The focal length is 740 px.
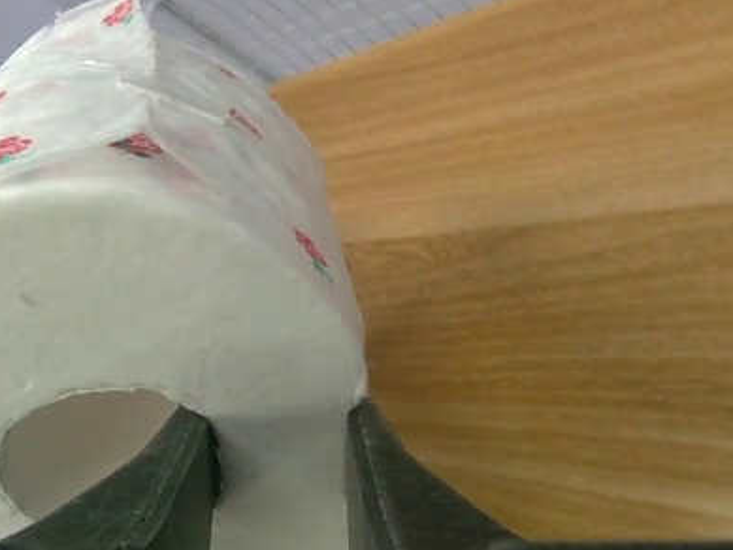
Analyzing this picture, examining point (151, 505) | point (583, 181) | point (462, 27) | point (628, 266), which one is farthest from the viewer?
point (462, 27)

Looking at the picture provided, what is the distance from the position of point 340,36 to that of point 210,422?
0.248m

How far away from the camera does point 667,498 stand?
0.560ft

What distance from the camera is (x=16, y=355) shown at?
11.1 cm

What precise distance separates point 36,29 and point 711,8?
2.275 feet

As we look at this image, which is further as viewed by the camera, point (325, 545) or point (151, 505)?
point (325, 545)

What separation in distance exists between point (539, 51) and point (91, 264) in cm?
19.4

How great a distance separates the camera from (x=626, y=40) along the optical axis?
0.233 m

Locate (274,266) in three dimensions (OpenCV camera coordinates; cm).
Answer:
(-1.4, -0.1, 11.3)

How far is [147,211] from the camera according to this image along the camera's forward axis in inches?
4.13

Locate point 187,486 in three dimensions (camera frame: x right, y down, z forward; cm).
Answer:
(-2.5, 2.9, 9.9)

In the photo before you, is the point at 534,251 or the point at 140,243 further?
the point at 534,251

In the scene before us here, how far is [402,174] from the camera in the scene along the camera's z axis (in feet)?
0.919

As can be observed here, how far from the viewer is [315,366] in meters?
0.124

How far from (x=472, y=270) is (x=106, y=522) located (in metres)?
0.173

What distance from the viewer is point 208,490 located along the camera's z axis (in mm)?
108

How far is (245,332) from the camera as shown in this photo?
11.8 centimetres

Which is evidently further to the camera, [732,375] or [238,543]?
[732,375]

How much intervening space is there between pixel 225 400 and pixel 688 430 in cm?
11.2

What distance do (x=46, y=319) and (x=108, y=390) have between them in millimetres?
17

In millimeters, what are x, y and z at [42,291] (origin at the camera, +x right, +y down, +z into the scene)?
(-48, 2, 107)

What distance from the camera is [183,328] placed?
0.115 metres

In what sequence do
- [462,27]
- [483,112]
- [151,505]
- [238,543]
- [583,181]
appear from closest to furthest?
[151,505]
[238,543]
[583,181]
[483,112]
[462,27]
